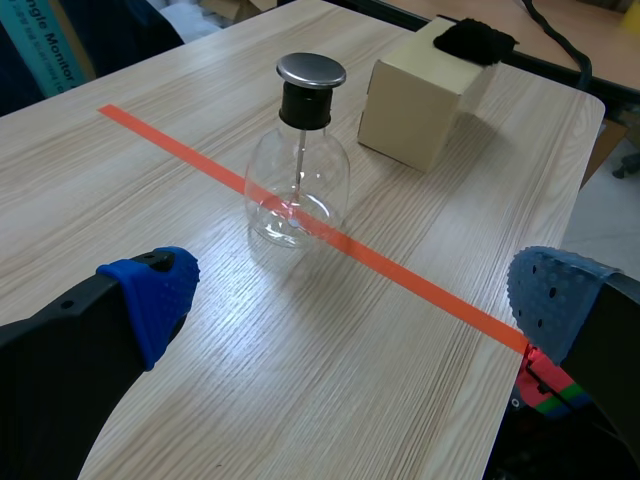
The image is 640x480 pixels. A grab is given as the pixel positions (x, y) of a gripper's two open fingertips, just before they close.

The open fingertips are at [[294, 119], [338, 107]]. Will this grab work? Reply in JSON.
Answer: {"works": false, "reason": "too_narrow"}

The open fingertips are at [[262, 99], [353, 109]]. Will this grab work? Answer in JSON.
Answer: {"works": true}

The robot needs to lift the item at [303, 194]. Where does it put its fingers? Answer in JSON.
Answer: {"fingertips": [[267, 86], [349, 130]]}

